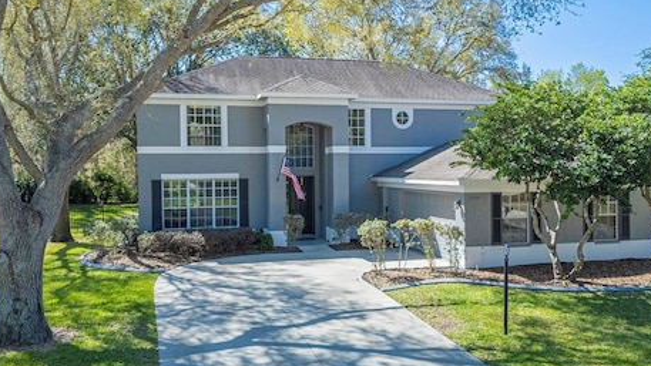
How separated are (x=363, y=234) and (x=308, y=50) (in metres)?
18.6

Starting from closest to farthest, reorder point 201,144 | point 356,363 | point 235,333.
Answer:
point 356,363 → point 235,333 → point 201,144

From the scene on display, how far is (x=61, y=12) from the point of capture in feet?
56.0

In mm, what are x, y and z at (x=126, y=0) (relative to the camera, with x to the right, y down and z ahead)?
(-5139, -4715, 14286)

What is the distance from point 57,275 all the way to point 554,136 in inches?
469

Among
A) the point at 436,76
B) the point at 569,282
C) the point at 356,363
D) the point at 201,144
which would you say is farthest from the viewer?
the point at 436,76

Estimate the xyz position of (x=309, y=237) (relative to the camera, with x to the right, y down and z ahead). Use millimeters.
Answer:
(-547, 1946, 19611)

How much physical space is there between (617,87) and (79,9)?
1496cm

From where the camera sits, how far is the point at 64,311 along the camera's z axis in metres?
10.0

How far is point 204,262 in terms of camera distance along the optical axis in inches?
589

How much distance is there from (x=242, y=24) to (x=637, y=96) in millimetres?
9070

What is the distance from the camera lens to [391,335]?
8405mm

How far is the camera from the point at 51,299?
10.9 m

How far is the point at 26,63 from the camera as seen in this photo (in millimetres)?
16622

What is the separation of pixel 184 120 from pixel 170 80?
5.18ft

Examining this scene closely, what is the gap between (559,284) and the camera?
11.6 meters

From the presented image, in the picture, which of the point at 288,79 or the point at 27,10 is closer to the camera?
the point at 27,10

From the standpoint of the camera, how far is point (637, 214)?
48.5 ft

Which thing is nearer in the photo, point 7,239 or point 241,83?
point 7,239

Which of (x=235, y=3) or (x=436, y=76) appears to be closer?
(x=235, y=3)

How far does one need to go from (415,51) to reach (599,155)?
69.3 ft

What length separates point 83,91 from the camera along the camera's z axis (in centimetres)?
2432

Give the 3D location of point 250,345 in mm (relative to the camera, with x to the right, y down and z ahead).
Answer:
(-1101, 2384, 8060)
